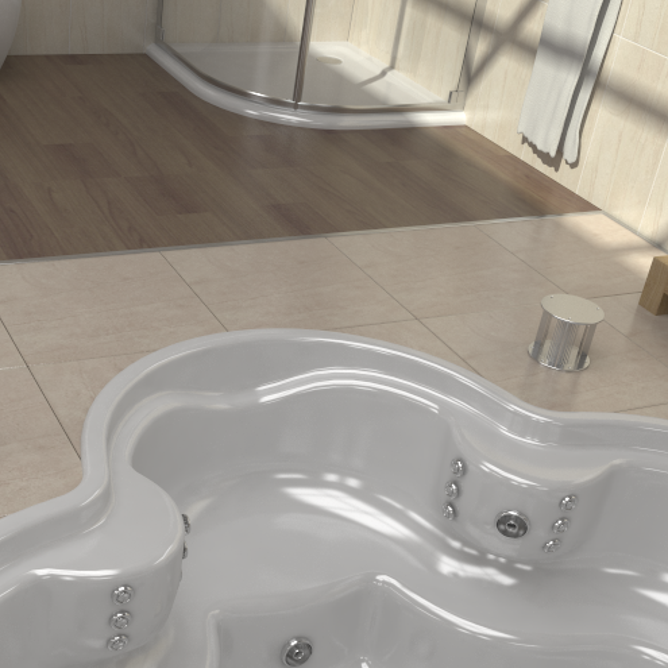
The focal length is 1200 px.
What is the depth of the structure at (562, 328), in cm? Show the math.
Opposite edges: (576, 296), (557, 369)
Real span ≈ 18.2 cm
Span in pixels = √((576 − 557)² + (369 − 296)²) = 75 px
Depth = focal length × real span ÷ span in pixels = 1200 × 18.2 ÷ 75 = 291.2 cm
